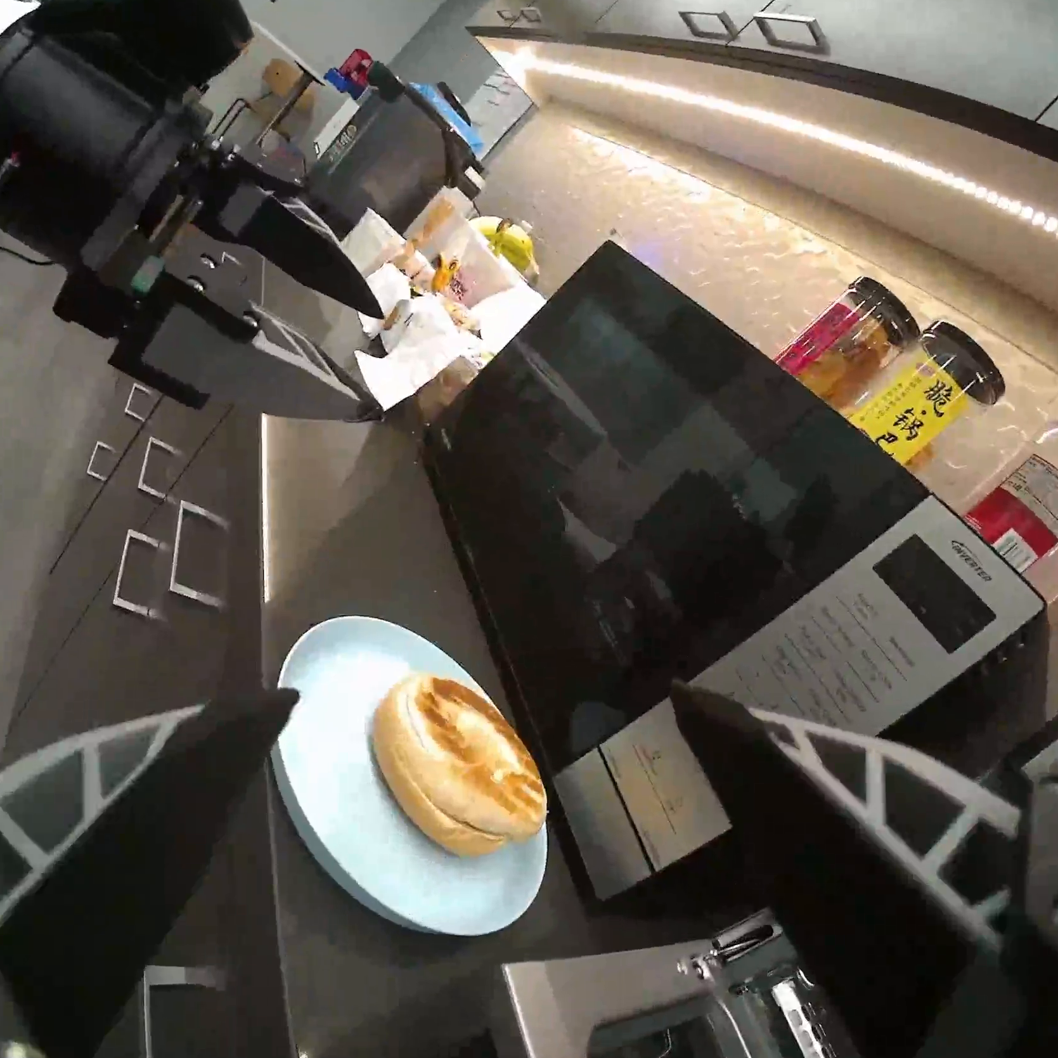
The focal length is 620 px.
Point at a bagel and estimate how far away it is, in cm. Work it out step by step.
Position in the image: (457, 765)
Edges: (396, 680), (507, 842)
Span in pixels = sqrt((507 - 396)**2 + (842 - 680)**2) = 196 px
True span ~ 10.1 cm
Distance = focal length * true span / span in pixels = 620 * 10.1 / 196 = 31.9 cm
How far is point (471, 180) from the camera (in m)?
1.510
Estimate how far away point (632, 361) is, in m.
0.515
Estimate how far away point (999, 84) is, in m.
0.402
